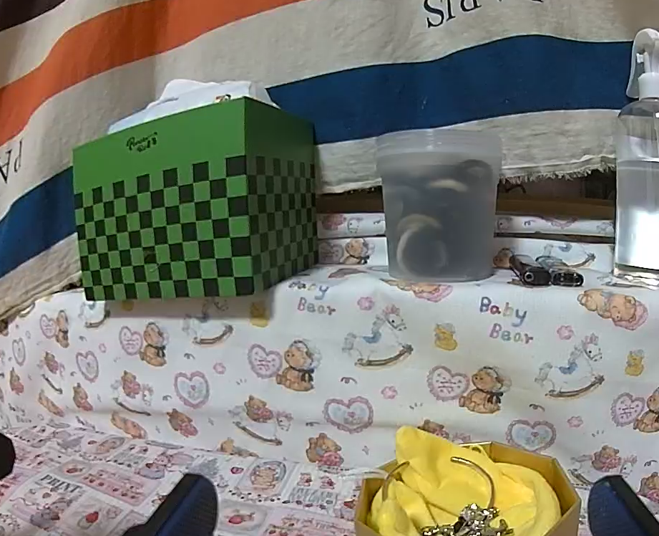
Between the point at <550, 50> and the point at <184, 445>, the one closer to the camera is the point at <550, 50>.
The point at <310, 46> is at a depth of 36.4 cm.
In this image, the depth of the point at <312, 463> is roughly 32.2 cm.
A straight line from the point at <286, 464> to the point at <310, 46> would be 35.5 cm long.
